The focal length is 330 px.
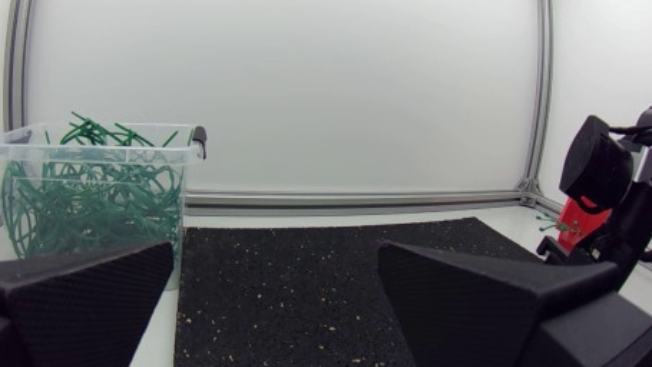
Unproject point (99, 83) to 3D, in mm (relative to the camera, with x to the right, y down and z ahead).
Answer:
(-410, -181, 470)

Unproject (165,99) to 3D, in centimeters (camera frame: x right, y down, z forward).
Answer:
(-29.0, -15.3, 52.6)

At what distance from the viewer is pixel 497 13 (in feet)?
2.366

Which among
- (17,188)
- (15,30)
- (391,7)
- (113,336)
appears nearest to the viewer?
(113,336)

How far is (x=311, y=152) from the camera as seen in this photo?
2.148ft

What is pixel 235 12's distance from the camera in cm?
52.1

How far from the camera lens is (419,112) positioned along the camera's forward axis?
715 mm

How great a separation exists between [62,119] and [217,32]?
0.348m

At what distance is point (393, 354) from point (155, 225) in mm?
278

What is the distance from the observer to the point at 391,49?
647 millimetres

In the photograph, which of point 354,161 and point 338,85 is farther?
point 354,161

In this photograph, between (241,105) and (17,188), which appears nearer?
(17,188)

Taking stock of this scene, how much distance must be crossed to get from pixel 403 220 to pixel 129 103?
599 mm

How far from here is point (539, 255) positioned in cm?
52.7

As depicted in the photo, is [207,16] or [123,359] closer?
[123,359]

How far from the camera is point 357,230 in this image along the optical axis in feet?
1.877

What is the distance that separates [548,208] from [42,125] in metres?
1.218

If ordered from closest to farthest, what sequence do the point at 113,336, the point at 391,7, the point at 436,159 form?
1. the point at 113,336
2. the point at 391,7
3. the point at 436,159

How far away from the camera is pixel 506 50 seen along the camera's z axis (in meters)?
0.764

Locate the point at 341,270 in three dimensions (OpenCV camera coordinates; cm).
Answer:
(2.3, 11.7, 43.2)

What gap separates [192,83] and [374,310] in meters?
0.479

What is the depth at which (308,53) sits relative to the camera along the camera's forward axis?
0.592m

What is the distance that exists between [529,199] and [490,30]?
51.1cm
